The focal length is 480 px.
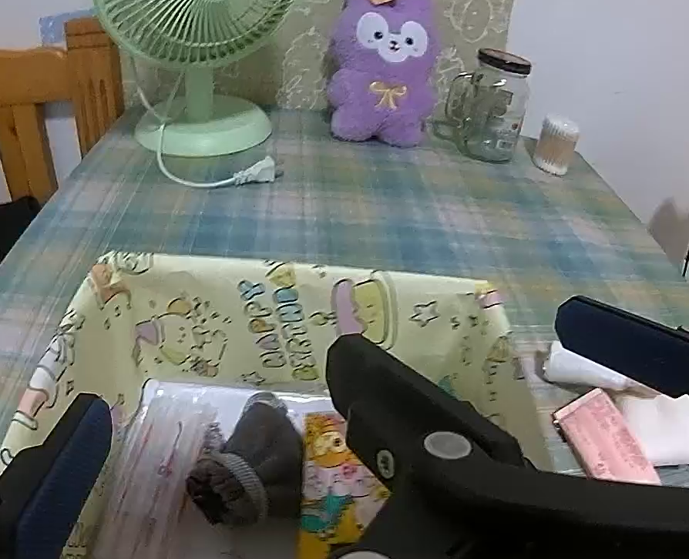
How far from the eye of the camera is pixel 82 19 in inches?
19.91

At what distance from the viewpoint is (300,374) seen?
25.4cm

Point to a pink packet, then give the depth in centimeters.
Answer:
(609, 440), 26.2 centimeters

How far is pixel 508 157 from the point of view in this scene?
0.602 m

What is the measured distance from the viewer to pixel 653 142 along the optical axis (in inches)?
28.41

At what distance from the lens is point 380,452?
76mm

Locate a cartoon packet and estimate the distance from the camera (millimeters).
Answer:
(331, 473), 186 millimeters

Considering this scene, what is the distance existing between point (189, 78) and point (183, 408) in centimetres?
41.5

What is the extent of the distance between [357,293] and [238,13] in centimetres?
33.3

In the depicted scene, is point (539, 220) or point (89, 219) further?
point (539, 220)

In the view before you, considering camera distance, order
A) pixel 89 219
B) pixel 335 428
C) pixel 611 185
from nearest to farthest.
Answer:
1. pixel 335 428
2. pixel 89 219
3. pixel 611 185

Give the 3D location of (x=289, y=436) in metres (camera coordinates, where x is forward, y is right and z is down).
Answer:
(0.211, -0.024, 0.073)

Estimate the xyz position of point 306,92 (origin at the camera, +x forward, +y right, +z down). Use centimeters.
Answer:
(64.6, -4.9, -27.0)

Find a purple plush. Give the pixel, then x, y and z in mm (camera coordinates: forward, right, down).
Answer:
(381, 65), at (536, 52, -259)

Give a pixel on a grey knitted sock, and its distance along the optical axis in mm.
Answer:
(257, 450), 201 mm

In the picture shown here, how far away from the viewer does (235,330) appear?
0.763ft

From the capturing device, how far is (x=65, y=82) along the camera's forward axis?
1.824 feet

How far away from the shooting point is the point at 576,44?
614 mm

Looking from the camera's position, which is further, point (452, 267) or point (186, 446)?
point (452, 267)

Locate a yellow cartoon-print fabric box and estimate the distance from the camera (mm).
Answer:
(265, 319), 229 mm

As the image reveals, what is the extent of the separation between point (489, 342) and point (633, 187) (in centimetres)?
78.0

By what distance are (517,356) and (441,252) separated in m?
0.235

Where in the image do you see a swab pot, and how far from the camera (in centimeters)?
[557, 142], 59.0 centimeters
